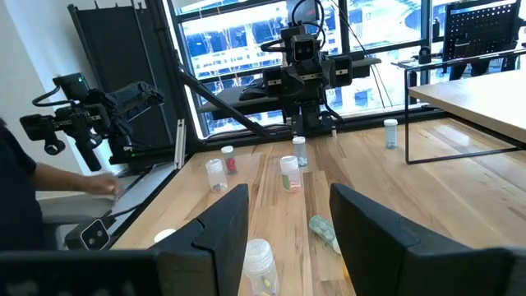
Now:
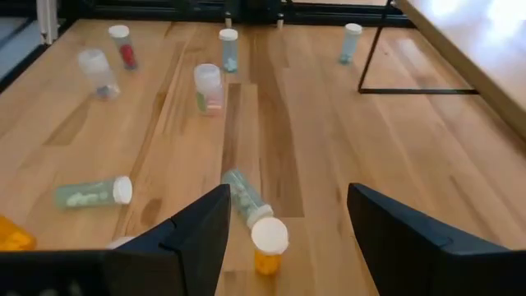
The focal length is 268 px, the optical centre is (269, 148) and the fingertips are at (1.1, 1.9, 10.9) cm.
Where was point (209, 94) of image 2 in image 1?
[291, 175]
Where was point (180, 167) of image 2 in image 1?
[276, 223]
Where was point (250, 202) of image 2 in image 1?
[331, 237]
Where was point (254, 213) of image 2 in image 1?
[335, 243]
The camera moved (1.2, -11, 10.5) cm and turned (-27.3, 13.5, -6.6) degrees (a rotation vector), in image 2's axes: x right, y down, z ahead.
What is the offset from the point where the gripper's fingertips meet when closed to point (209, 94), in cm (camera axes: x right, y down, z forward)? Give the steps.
Match in image 1: (291, 175)
Lens distortion: small
With the camera's turn undone = (291, 175) rotated by (27.3, -13.5, 6.6) degrees = (230, 40)
Disparity in y = 40 − 94 = -54 px
Pixels from centre = 40 − 148 = -108 px
Depth = (focal length × move down − pixels from centre × move ahead) / disparity = (268 × (-11) − (-108) × 10.5) / (-54) = (-2948 − (-1134)) / (-54) = -1814 / (-54) = 33.6 cm
Right of the camera = (x − centre x) × depth / focal length = (209 − 269) × 33.6 / 268 = -7.5 cm
Down from the camera = (y − centre y) × depth / focal length = (94 − 148) × 33.6 / 268 = -6.8 cm
Offset = (right, down, depth) − fingertips = (-7.5, -6.8, 33.6) − (1.1, 1.9, 10.9) = (-8.6, -8.7, 22.7) cm
Is that point where the fingertips would close? no
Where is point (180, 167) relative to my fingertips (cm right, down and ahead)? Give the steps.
Match in image 1: (276, 223)
Lens distortion: small
With the camera's turn undone = (276, 223) rotated by (27.3, -13.5, 6.6) degrees = (210, 89)
Disparity in y = 89 − 167 = -78 px
Pixels from centre = 89 − 148 = -59 px
Depth = (focal length × move down − pixels from centre × move ahead) / disparity = (268 × (-11) − (-59) × 10.5) / (-78) = (-2948 − (-619.5)) / (-78) = -2328.5 / (-78) = 29.9 cm
Right of the camera = (x − centre x) × depth / focal length = (180 − 269) × 29.9 / 268 = -9.9 cm
Down from the camera = (y − centre y) × depth / focal length = (167 − 148) × 29.9 / 268 = 2.1 cm
Offset = (right, down, depth) − fingertips = (-9.9, 2.1, 29.9) − (1.1, 1.9, 10.9) = (-11.0, 0.2, 19.0) cm
Is that point where the fingertips would close? no
